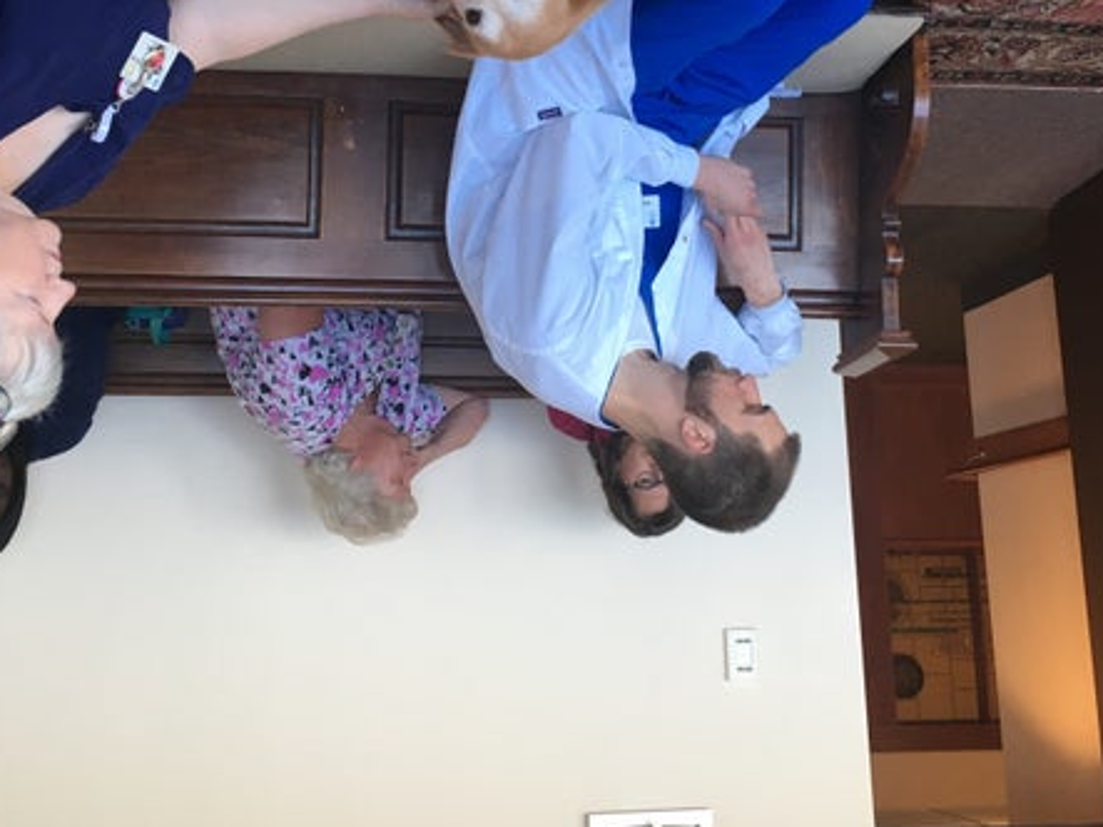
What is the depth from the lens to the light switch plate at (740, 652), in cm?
289.6
